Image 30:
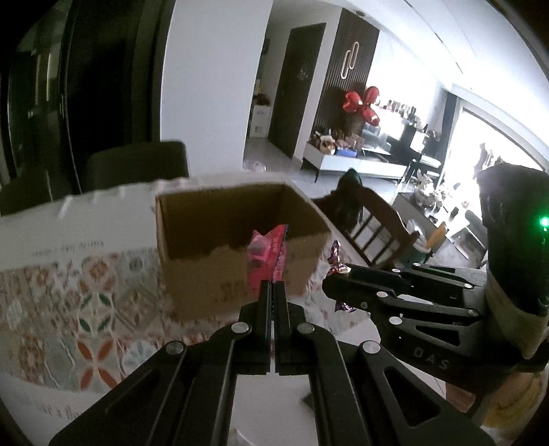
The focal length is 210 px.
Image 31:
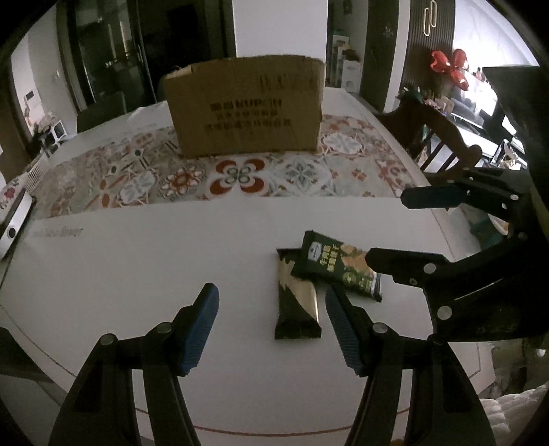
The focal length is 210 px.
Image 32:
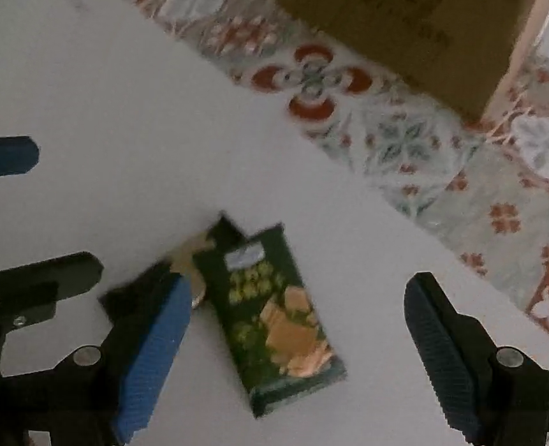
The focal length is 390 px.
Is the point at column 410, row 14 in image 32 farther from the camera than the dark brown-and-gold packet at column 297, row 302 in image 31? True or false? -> True
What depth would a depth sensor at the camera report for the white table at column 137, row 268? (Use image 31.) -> About 0.2 m
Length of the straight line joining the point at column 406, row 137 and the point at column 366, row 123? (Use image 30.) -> About 1.2 m
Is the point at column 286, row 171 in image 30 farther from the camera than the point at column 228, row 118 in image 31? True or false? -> True
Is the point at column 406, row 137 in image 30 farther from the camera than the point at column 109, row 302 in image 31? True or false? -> True
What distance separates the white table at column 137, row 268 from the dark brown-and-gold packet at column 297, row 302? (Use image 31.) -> About 0.2 m
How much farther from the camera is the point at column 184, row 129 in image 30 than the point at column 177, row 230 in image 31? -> 0.9 m
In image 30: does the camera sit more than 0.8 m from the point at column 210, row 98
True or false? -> True
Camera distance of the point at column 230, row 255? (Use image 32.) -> About 0.2 m
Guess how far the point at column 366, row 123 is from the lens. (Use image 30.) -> About 2.4 m
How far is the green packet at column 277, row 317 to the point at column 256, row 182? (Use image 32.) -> About 0.1 m
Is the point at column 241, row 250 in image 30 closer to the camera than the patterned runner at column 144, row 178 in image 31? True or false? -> True
